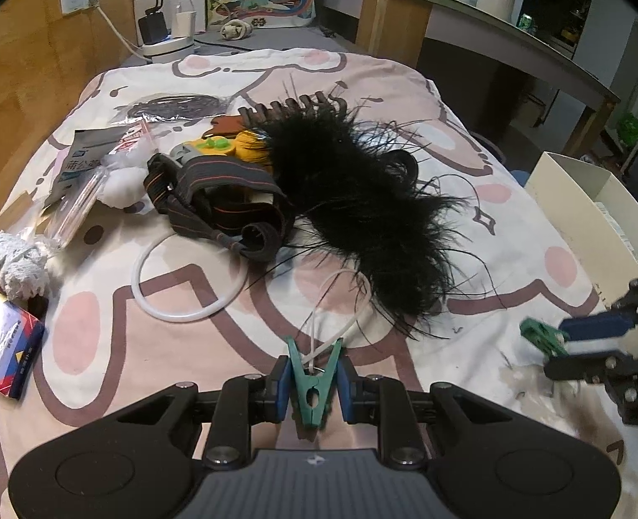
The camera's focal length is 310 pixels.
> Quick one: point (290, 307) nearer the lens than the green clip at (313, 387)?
no
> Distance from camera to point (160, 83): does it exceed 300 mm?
yes
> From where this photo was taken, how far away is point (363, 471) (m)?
0.052 m
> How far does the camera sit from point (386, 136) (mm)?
334 mm
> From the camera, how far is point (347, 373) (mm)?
117 mm
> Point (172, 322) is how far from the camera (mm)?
171 mm
